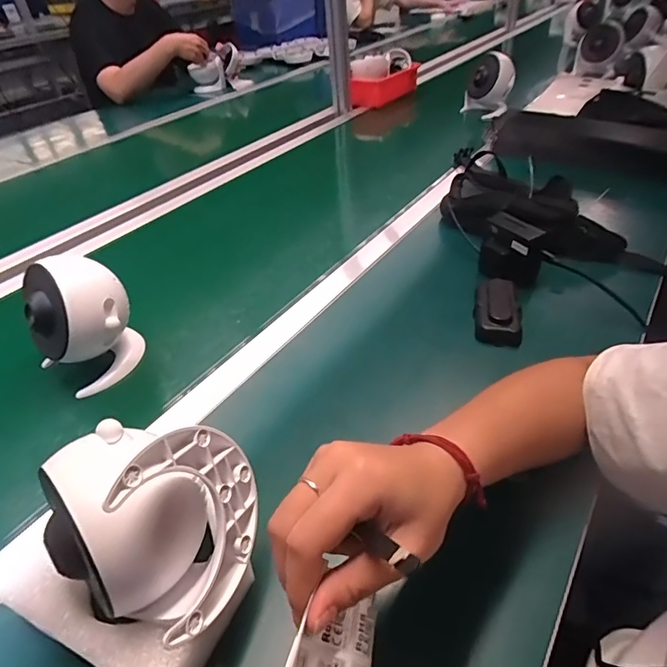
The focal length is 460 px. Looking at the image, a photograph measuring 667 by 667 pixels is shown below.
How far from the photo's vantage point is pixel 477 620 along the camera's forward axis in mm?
335

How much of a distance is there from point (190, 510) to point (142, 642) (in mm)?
82

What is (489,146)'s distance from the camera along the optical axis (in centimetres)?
98.8

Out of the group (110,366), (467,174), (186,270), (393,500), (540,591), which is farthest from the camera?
(186,270)

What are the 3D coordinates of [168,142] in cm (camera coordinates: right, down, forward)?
(-61.1, -70.3, 171.3)

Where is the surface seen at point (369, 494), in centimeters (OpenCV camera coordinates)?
(1.7, 7.6, 22.0)

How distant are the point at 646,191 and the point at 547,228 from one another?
0.901 ft

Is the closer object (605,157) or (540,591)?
(540,591)

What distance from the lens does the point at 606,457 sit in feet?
1.122

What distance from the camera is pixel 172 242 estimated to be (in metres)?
0.875

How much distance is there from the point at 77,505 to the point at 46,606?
10.5cm

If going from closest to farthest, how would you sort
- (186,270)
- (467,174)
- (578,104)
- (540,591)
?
1. (540,591)
2. (467,174)
3. (186,270)
4. (578,104)

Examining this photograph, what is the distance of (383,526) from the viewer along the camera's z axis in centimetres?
23.1

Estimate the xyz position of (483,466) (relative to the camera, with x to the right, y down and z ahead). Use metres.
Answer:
(0.114, 0.101, 0.353)

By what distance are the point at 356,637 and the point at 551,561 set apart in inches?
8.36

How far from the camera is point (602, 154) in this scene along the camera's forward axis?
2.730 ft

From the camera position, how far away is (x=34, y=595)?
1.036 ft

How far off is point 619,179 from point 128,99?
1.566m

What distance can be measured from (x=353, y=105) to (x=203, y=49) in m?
0.594

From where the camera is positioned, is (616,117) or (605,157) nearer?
(605,157)

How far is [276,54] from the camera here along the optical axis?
75.48 inches

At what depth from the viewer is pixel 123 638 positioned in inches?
11.60

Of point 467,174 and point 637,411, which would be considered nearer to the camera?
point 637,411
